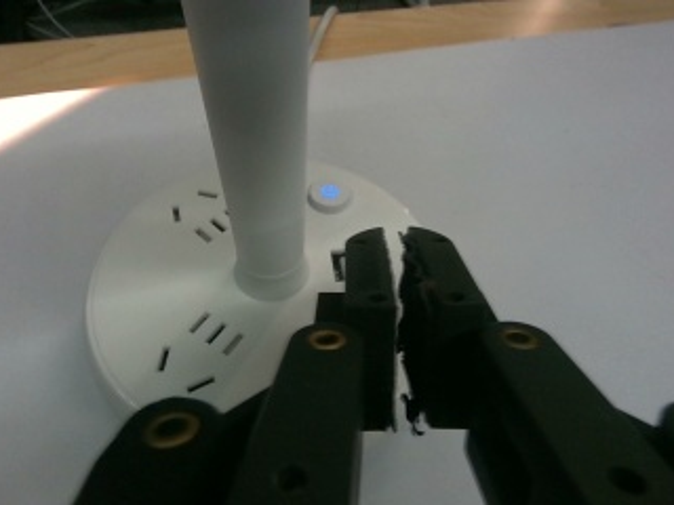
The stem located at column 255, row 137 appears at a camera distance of 100 mm.
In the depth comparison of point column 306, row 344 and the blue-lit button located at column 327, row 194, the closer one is point column 306, row 344.
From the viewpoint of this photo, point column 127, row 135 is 233 mm away.
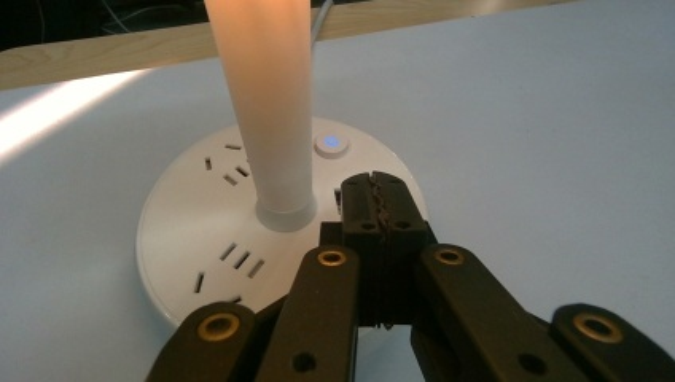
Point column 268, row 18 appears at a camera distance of 72 mm.
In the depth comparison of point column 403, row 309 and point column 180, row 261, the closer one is point column 403, row 309.
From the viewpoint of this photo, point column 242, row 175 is 148 mm away.
